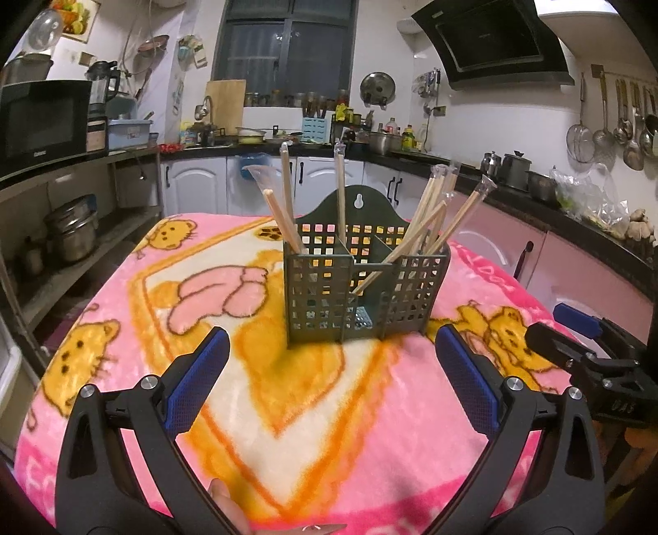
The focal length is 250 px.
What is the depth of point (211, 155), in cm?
125.2
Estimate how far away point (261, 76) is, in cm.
163.7
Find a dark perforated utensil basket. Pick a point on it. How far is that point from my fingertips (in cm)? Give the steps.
Where the fingertips would meet: at (328, 328), depth ≈ 13.1 cm
Dark perforated utensil basket: at (323, 311), depth ≈ 25.5 cm
Ahead = object depth − fingertip depth = 25.5 − 13.1 = 12.4 cm
Right of the fingertips ≈ -0.5 cm
Down from the fingertips ≈ 1.5 cm
Total distance = √(ahead² + right² + down²) = √(12.4² + (-0.5)² + 1.5²) = 12.5 cm
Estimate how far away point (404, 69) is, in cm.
163.9
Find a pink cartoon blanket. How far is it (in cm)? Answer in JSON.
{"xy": [360, 435], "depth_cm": 17.4}
